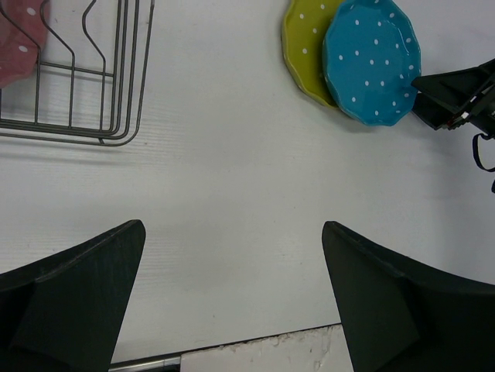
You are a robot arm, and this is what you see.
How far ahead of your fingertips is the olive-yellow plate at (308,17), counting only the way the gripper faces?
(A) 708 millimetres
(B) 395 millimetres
(B) 395 millimetres

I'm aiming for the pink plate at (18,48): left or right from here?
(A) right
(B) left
(B) left

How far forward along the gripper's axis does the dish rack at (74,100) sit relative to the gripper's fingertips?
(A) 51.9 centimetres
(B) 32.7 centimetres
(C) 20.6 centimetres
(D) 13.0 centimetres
(C) 20.6 centimetres

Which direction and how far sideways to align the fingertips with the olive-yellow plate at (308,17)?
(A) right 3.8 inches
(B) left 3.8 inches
(A) right 3.8 inches

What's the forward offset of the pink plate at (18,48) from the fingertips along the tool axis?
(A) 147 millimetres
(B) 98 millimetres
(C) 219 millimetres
(C) 219 millimetres

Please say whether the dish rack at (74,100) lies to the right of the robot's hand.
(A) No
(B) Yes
(A) No

